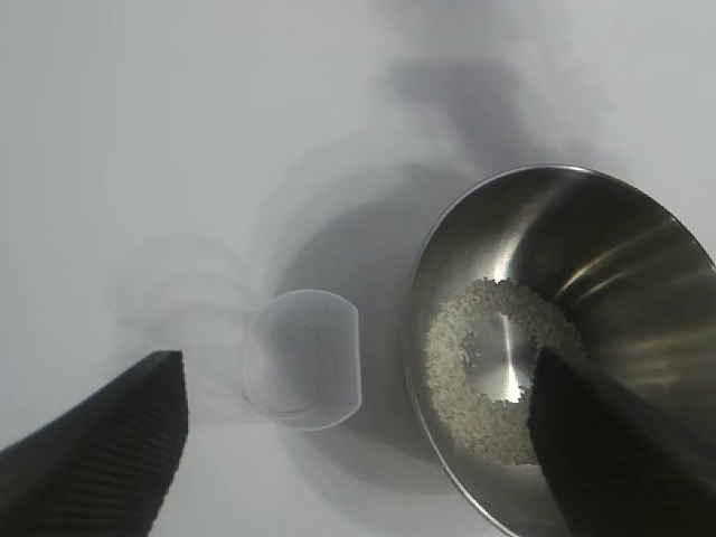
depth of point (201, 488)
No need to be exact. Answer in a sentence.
It's roughly 13 inches from the lens.
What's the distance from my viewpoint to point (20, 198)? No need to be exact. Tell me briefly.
Close to 14 inches.
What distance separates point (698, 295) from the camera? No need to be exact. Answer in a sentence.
It's 14 inches away.
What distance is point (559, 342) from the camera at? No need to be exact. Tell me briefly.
About 17 inches.
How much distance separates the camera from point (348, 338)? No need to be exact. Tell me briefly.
Roughly 15 inches.
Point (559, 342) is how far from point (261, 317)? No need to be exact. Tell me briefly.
Estimated: 8 inches.
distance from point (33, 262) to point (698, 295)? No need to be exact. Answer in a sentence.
I get 16 inches.
